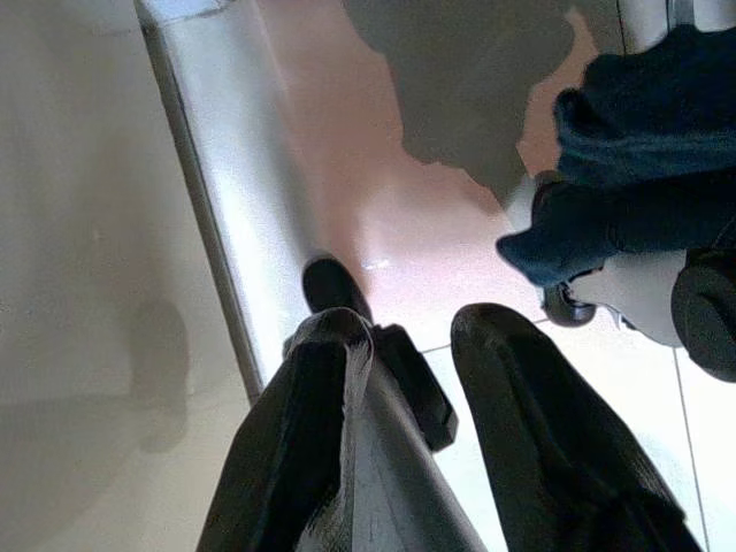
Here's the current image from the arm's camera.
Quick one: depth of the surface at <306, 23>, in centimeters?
The camera is 55.6 centimeters from the surface at <306, 23>.
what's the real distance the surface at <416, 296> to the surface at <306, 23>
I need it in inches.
Just about 14.3 inches.
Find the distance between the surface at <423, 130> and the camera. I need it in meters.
Close to 0.587 meters.
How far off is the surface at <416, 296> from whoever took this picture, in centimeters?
I'd estimate 62.7 centimeters.
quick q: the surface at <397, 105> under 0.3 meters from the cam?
no
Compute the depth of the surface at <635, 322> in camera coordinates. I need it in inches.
Depth: 14.8 inches.
